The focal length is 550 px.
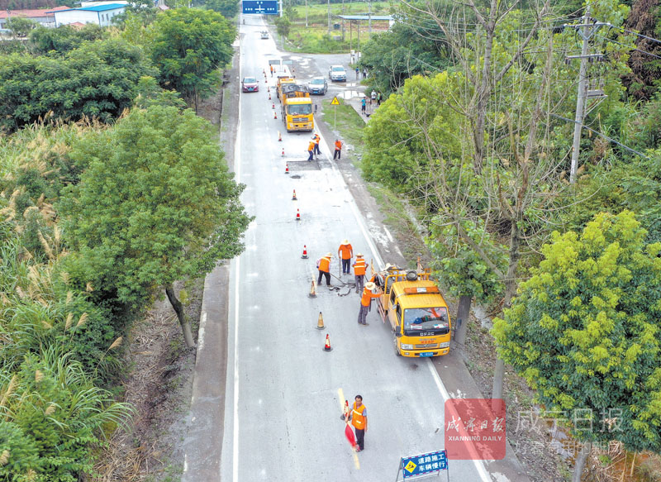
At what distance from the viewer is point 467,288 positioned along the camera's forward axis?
1459 cm

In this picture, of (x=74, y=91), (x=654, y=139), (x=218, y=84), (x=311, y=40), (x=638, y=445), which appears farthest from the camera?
(x=311, y=40)

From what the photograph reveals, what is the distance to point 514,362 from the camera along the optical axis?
1098 centimetres

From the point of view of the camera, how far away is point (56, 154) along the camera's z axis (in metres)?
22.5

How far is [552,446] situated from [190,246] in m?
10.6

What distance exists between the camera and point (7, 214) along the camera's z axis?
18.3m

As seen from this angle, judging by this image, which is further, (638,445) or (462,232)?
(462,232)

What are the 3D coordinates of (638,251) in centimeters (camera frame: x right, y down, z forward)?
(572, 20, 1020)

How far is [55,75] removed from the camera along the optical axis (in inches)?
1142

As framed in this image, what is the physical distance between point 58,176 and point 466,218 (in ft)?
52.0

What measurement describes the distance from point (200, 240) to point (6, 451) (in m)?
7.42

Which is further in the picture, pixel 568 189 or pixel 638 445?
pixel 568 189

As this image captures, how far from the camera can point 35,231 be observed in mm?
17125

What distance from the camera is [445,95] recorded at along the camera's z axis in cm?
1869

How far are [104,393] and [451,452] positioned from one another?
869 centimetres

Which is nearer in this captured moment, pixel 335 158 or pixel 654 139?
pixel 654 139

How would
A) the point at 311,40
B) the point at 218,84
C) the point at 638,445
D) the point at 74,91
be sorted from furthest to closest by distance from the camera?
the point at 311,40
the point at 218,84
the point at 74,91
the point at 638,445

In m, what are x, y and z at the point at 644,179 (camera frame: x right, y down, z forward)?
(9.51, -1.85, 16.66)

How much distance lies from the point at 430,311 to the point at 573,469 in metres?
5.08

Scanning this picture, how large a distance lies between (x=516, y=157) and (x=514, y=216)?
137 cm

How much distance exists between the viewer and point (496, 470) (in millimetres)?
12203

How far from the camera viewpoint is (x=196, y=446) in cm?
1288

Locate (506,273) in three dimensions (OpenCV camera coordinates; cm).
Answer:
(455, 83, 1416)
